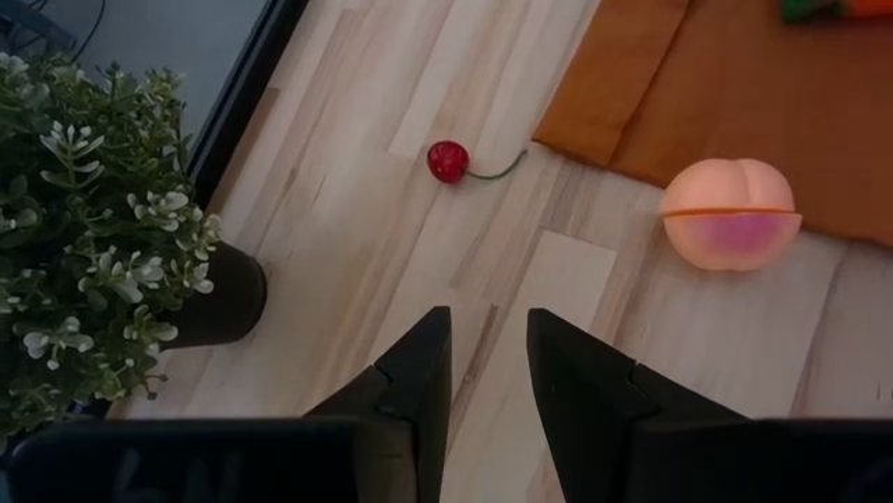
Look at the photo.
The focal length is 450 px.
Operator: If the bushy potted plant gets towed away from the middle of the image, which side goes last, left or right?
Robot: Right
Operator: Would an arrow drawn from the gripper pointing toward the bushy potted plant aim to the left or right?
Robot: Left
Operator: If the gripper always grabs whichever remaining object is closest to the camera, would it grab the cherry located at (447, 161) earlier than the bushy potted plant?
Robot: No
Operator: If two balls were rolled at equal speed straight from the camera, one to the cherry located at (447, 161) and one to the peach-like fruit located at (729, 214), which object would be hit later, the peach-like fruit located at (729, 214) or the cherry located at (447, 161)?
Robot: The cherry
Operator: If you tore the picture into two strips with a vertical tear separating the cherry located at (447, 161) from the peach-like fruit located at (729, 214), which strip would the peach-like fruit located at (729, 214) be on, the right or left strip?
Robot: Right
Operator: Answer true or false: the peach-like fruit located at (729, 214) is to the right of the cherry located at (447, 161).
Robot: True
